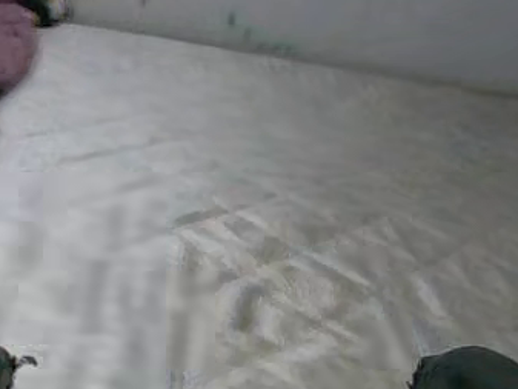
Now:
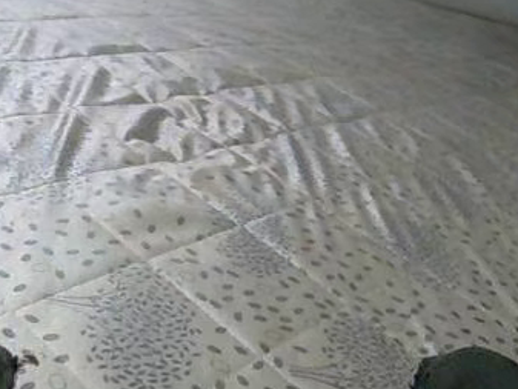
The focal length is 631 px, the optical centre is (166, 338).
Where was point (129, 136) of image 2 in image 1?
[230, 328]
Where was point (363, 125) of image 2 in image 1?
[449, 267]
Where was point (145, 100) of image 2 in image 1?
[236, 276]
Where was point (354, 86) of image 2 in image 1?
[430, 217]
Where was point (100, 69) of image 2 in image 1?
[187, 246]
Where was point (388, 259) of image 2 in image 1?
out of view
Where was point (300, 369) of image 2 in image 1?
out of view
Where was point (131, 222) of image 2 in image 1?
out of view
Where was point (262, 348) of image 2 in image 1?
out of view
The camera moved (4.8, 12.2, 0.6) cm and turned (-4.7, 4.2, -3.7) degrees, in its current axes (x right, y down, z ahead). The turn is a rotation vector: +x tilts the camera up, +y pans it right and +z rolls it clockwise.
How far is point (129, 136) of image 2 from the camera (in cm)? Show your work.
Same point in image 1: (230, 328)
Lens distortion: small
With the camera's turn undone = (230, 328) rotated by (4.7, -4.2, 3.7) degrees = (186, 279)
Shift in y = 279 - 136 = 143 px
Pixels from centre = 279 - 338 = -59 px
Depth = (focal length * move down - pixels from centre * move ahead) / shift = (631 * 12.2 - (-59) * 0.6) / 143 = (7698.2 - (-35.4)) / 143 = 7733.6 / 143 = 54.1 cm
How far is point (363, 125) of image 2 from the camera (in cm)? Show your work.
Same point in image 1: (449, 267)
Lens distortion: small
With the camera's turn undone = (449, 267) rotated by (4.7, -4.2, 3.7) degrees = (403, 234)
Shift in y = 234 - 125 = 109 px
Pixels from centre = 234 - 338 = -104 px
Depth = (focal length * move down - pixels from centre * move ahead) / shift = (631 * 12.2 - (-104) * 0.6) / 109 = (7698.2 - (-62.4)) / 109 = 7760.6 / 109 = 71.2 cm
